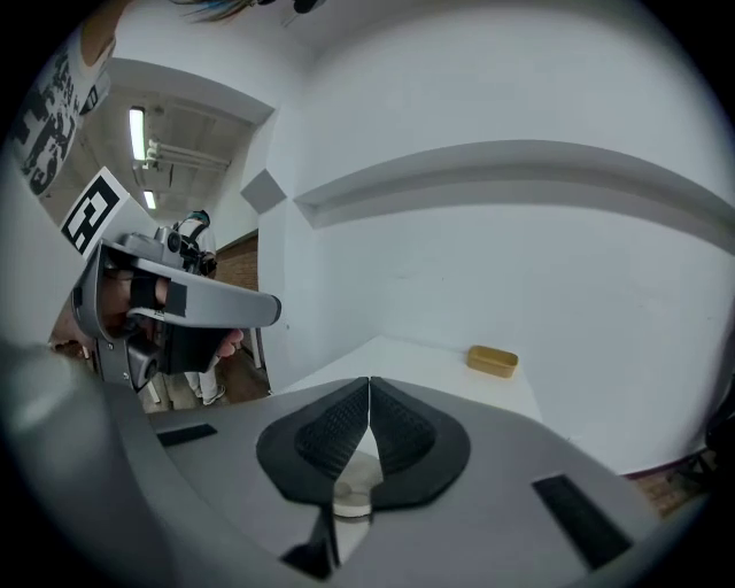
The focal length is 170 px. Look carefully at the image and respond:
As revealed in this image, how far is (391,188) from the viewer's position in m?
0.746

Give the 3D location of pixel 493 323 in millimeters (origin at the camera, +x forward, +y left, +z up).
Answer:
(558, -459, -117)

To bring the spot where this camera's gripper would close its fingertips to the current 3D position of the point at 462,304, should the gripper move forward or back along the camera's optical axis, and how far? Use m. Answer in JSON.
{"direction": "forward", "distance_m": 0.513}

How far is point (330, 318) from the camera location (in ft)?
3.338

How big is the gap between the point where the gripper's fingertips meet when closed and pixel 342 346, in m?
0.924

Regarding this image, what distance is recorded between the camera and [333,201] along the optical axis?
94.4 cm

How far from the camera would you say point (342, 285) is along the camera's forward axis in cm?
94.3

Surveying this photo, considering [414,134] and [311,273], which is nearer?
[414,134]

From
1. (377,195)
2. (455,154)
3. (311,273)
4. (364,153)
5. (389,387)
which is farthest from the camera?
(311,273)

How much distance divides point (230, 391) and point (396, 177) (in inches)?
89.51

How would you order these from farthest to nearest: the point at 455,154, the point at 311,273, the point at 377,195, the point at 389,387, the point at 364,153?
the point at 311,273 → the point at 377,195 → the point at 364,153 → the point at 455,154 → the point at 389,387

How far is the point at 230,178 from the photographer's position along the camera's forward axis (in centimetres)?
185.9

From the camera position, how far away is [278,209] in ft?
3.100

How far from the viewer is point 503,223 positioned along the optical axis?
512 millimetres

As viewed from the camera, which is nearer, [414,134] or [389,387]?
[389,387]

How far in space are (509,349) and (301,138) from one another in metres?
1.565

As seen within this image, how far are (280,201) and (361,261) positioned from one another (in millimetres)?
648

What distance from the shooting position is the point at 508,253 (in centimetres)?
51.4

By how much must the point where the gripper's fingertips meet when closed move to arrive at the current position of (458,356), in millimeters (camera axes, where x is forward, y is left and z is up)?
(492, -349, -196)

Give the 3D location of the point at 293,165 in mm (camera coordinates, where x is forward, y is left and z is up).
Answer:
(862, 462, 763)

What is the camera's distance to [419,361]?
22.93 inches

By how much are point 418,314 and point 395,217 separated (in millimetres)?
444

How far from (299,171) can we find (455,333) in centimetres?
117.6

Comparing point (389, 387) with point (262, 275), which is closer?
point (389, 387)

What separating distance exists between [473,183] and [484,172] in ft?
0.205

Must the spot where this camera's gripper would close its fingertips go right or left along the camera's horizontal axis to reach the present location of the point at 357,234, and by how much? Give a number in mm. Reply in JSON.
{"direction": "left", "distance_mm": 55}

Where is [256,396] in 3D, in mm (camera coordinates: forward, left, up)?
(1329, 1080, -1004)
